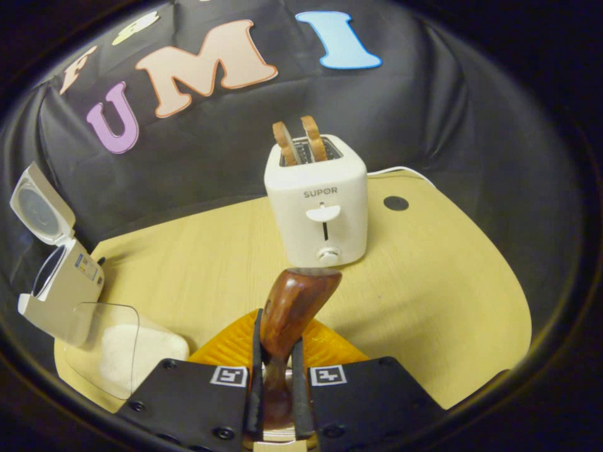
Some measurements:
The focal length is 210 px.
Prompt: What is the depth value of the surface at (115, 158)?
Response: 43.8 centimetres.

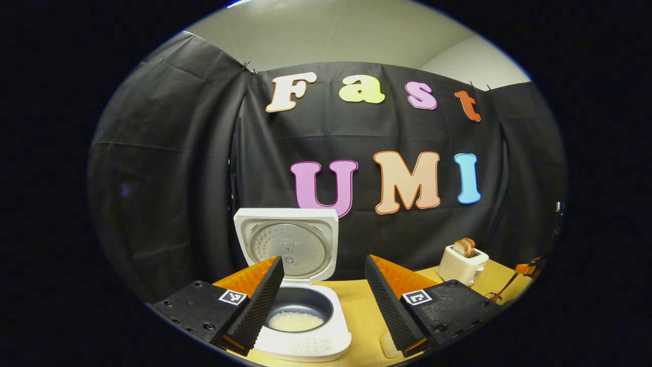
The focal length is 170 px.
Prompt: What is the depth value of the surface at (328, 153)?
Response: 71.2 centimetres.

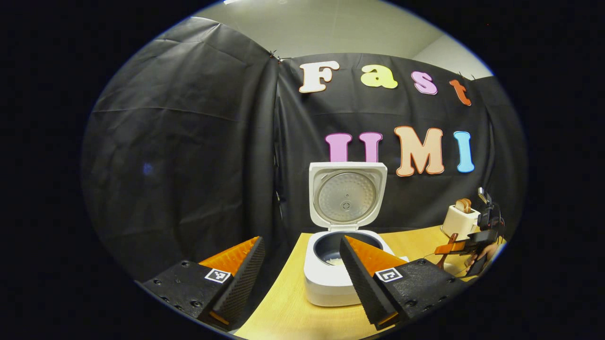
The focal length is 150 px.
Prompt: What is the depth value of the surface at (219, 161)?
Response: 47.7 centimetres.

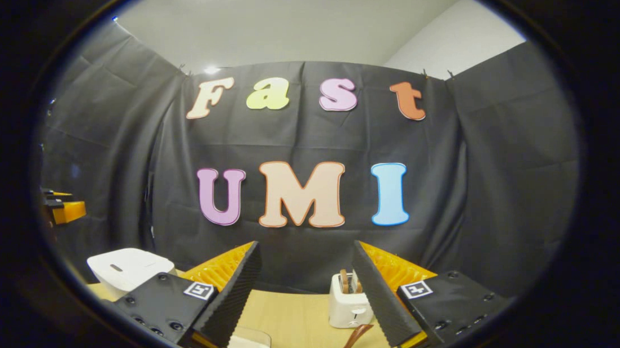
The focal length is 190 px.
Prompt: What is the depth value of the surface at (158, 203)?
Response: 66.8 centimetres.

